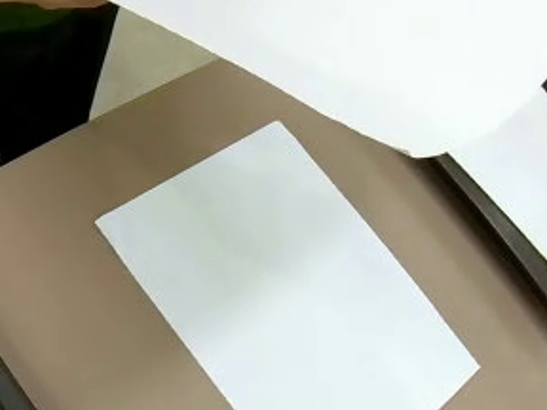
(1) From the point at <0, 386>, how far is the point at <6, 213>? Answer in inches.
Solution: around 6 in
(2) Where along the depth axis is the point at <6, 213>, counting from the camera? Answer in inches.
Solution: around 21 in
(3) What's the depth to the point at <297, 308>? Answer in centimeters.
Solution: around 56 cm
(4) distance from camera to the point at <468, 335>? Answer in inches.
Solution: around 24 in
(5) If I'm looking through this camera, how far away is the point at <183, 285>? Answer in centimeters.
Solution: around 54 cm
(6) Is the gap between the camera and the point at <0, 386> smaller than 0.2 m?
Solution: no
